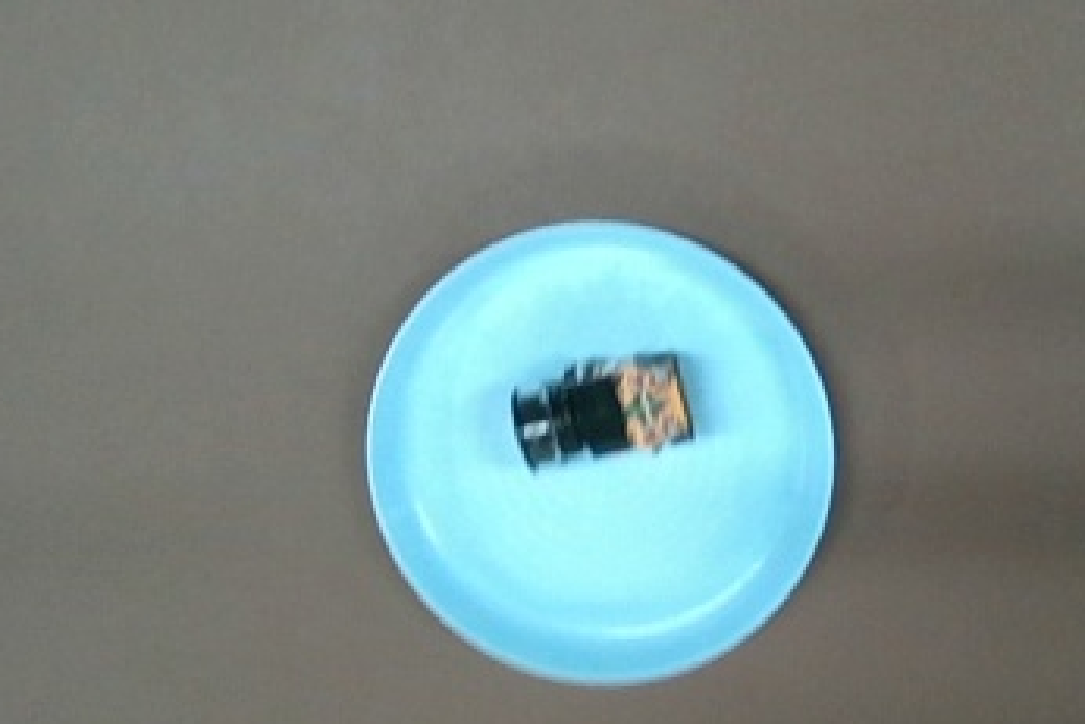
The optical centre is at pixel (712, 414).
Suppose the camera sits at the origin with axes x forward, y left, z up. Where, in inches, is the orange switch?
(18.3, 1.6, 0.0)
